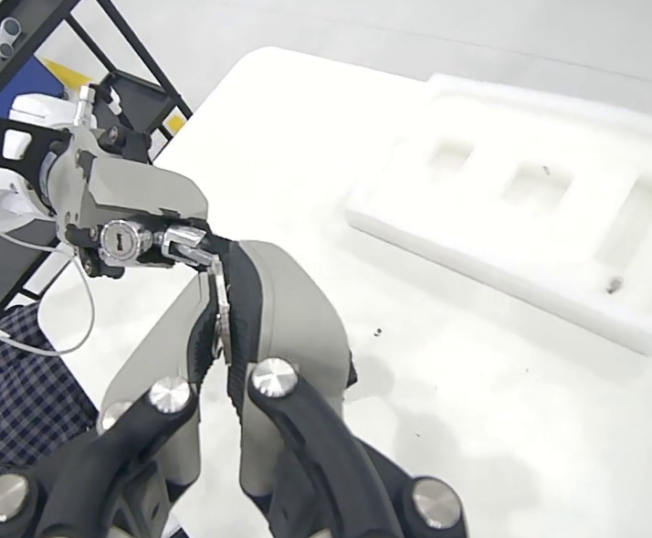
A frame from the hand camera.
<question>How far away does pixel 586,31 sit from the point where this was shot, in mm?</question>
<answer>about 1321mm</answer>
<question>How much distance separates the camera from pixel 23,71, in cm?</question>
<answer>about 173.0cm</answer>
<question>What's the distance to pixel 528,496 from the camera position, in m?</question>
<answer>about 0.387m</answer>
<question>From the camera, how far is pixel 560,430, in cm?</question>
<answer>about 40.3cm</answer>
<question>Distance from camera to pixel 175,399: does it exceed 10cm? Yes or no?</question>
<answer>no</answer>
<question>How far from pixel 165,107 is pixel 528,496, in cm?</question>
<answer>about 108.5cm</answer>
